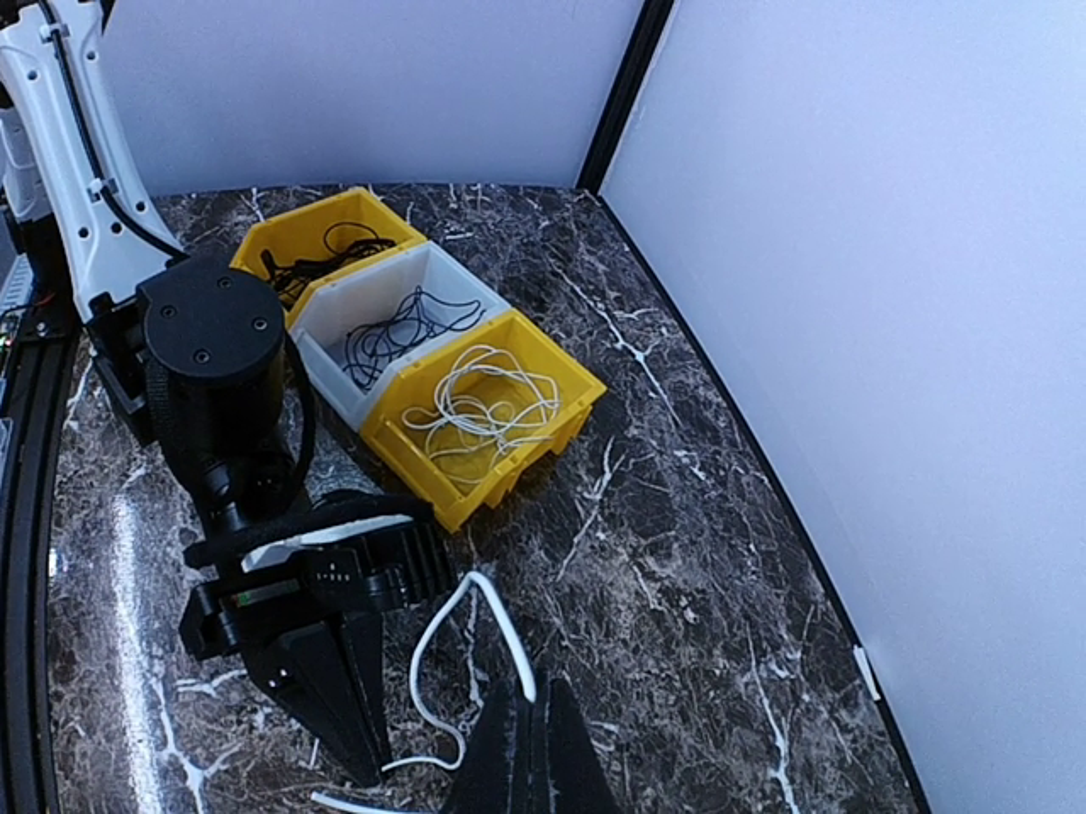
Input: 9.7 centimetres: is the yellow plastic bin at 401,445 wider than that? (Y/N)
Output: Y
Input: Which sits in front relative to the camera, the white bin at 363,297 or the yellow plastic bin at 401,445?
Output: the yellow plastic bin
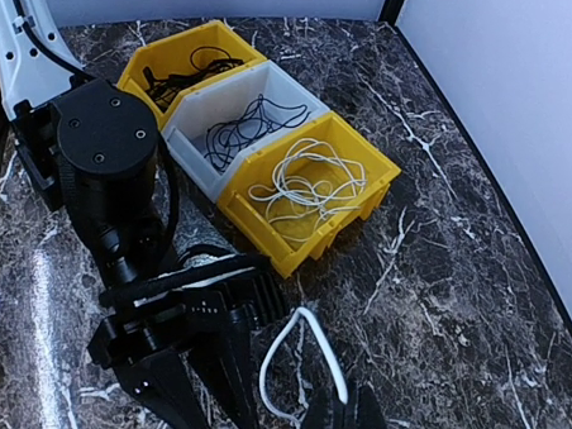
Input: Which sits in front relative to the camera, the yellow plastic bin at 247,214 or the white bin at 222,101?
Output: the yellow plastic bin
